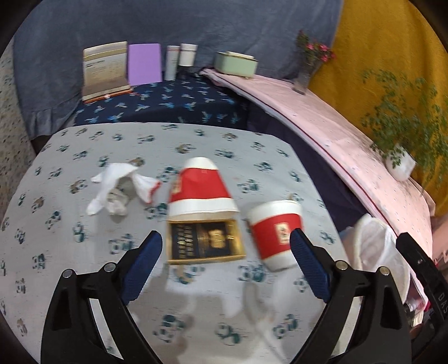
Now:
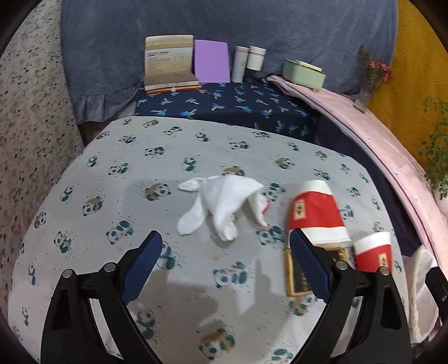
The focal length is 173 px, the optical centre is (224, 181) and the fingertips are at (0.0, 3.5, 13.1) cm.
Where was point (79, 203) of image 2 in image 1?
[29, 205]
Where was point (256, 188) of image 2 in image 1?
[130, 171]
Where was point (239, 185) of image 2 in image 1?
[116, 170]
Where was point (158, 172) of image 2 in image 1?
[80, 171]
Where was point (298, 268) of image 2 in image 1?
[177, 237]
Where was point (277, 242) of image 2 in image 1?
[162, 216]
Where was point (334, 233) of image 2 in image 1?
[212, 204]
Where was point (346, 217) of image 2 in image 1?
[247, 191]
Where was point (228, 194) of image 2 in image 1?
[109, 178]
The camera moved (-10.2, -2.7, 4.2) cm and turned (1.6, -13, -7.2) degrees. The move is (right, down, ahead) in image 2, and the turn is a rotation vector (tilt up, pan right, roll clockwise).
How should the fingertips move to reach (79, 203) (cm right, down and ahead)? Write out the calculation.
In image 1: (29, 205)
Lens distortion: too large to triangulate
Depth ~ 18.3 cm
Right of the camera ~ -21.1 cm
Down from the camera ~ 3.2 cm
Offset = (right, down, depth) - fingertips = (-21.1, 3.2, 18.3) - (0.0, 3.5, 13.1) = (-21.1, -0.3, 5.2) cm
If I closed now, would that point be between the fingertips? no
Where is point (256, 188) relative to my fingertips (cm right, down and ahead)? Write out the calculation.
In image 1: (130, 171)
Lens distortion: too large to triangulate
Depth ~ 17.1 cm
Right of the camera = (x - centre x) * depth / focal length = (256 - 224) * 17.1 / 173 = 3.2 cm
Down from the camera = (y - centre y) * depth / focal length = (188 - 181) * 17.1 / 173 = 0.7 cm
Offset = (right, down, depth) - fingertips = (3.2, 0.7, 17.1) - (0.0, 3.5, 13.1) = (3.2, -2.8, 4.0) cm
If I closed now, would that point be between the fingertips? no
